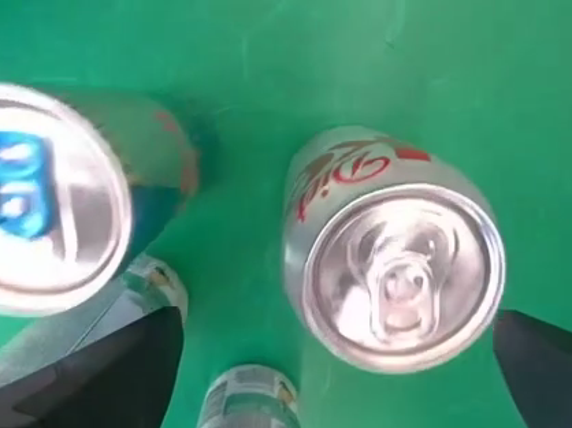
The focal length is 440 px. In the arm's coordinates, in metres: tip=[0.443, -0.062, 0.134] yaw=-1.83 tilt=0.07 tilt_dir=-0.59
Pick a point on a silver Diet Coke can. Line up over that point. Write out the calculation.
Silver Diet Coke can: pixel (394, 255)
Where the gripper would land: (328, 278)
Error right in the picture ≈ 0.020 m
Error up in the picture ≈ 0.009 m
Picture right, in the arm's axes = (cos(yaw), sin(yaw)) = (cos(-1.83), sin(-1.83)) = (-0.256, -0.967)
Picture up, in the arm's axes = (-sin(yaw), cos(yaw)) = (0.967, -0.256)
Move = error right × picture right + error up × picture up = 0.020 × (-0.256, -0.967) + 0.009 × (0.967, -0.256) = (0.004, -0.022) m
Target = tip + move = (0.443, -0.062) + (0.004, -0.022) = (0.447, -0.084) m
Length of the move = √(0.004² + (-0.022)²) = 0.022 m
Lined up before the move (within 0.02 m)? 0.022 ≥ 0.02, so no
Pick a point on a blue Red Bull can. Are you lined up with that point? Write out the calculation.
Blue Red Bull can: pixel (41, 179)
Where the gripper would land: (328, 278)
Error right in the picture ≈ -0.066 m
Error up in the picture ≈ 0.037 m
Picture right, in the arm's axes = (cos(yaw), sin(yaw)) = (cos(-1.83), sin(-1.83)) = (-0.256, -0.967)
Picture up, in the arm's axes = (-sin(yaw), cos(yaw)) = (0.967, -0.256)
Move = error right × picture right + error up × picture up = -0.066 × (-0.256, -0.967) + 0.037 × (0.967, -0.256) = (0.053, 0.054) m
Target = tip + move = (0.443, -0.062) + (0.053, 0.054) = (0.496, -0.008) m
Length of the move = √(0.053² + 0.054²) = 0.076 m
Lined up (within 0.02 m)? 0.076 ≥ 0.02, so no
